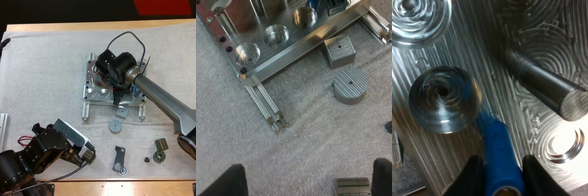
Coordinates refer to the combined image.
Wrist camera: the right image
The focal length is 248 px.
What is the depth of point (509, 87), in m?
0.149
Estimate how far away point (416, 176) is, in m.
0.221
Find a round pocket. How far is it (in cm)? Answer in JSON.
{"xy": [444, 98], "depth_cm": 14.6}
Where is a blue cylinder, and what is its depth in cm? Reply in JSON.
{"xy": [496, 142], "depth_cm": 11.7}
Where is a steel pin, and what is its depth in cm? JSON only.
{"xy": [547, 87], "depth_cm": 12.4}
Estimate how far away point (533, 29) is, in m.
0.139
